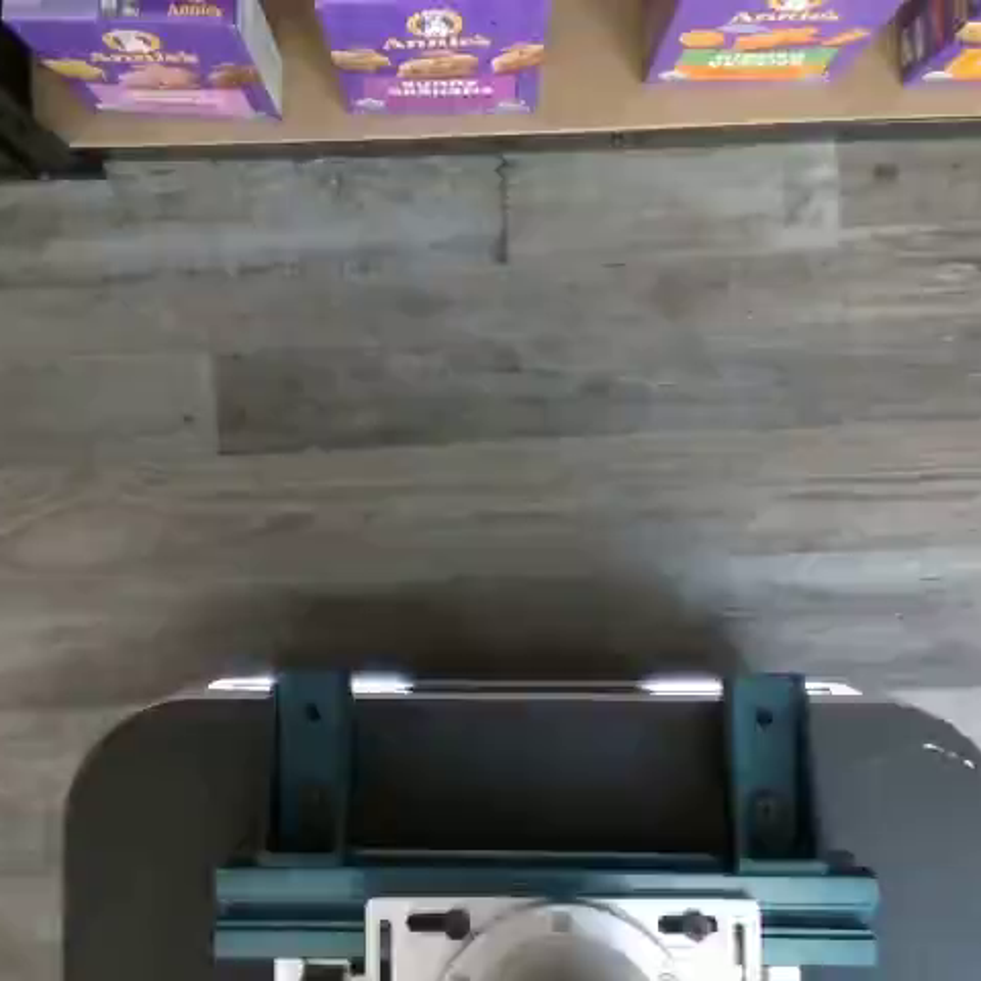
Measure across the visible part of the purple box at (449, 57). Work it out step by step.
Actual span ≈ 13.7 cm
Endpoints: (332, 57), (542, 57)
Span in the image = 542 - 332 = 210 px
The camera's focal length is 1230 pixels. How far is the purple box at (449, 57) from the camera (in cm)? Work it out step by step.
Depth = focal length · actual span / span in the image = 1230 · 13.7 / 210 = 80.2 cm
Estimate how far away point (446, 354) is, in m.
0.989
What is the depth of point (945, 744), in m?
0.622
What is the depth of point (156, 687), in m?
0.993
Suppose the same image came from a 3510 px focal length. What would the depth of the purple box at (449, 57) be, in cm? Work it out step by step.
Depth = focal length · actual span / span in the image = 3510 · 13.7 / 210 = 229.0 cm
